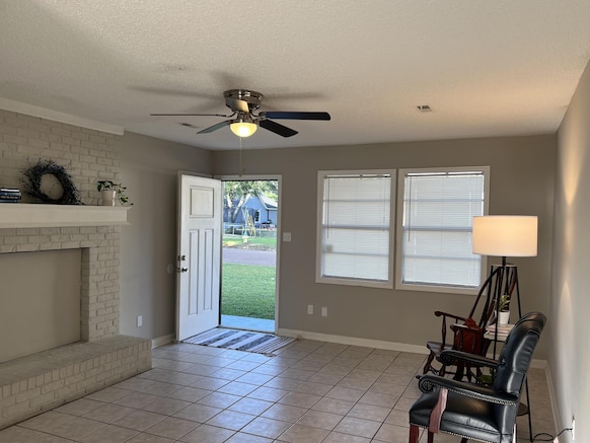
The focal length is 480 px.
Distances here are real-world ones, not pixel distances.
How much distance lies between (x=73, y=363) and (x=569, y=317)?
3770mm

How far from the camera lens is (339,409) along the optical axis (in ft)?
12.7

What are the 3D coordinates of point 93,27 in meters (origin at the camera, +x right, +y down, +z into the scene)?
(-0.97, -0.93, 2.34)

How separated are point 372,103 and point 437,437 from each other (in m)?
2.51

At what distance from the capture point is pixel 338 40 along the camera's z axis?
7.89 ft

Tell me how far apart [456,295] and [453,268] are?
0.30 metres

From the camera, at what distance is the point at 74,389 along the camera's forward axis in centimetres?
399

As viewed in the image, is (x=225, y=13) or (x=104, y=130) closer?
(x=225, y=13)

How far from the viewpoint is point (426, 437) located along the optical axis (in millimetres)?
3410

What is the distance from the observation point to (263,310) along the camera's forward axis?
27.2 feet

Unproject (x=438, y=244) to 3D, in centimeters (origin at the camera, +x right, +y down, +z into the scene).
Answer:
(162, 26, 538)

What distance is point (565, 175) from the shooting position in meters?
3.71

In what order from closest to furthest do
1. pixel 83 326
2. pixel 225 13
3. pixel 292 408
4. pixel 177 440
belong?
pixel 225 13
pixel 177 440
pixel 292 408
pixel 83 326

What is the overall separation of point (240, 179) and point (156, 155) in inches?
48.5

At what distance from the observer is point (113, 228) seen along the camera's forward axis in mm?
4962

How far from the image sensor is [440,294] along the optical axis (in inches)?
211

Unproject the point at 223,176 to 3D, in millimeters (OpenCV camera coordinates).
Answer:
(-979, -611, 6614)

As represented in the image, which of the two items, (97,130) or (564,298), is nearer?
(564,298)

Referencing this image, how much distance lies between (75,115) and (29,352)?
84.8 inches

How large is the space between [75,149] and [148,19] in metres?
2.75

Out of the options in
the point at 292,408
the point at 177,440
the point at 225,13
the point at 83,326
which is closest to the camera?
the point at 225,13

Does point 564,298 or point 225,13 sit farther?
point 564,298

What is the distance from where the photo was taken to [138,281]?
5391mm
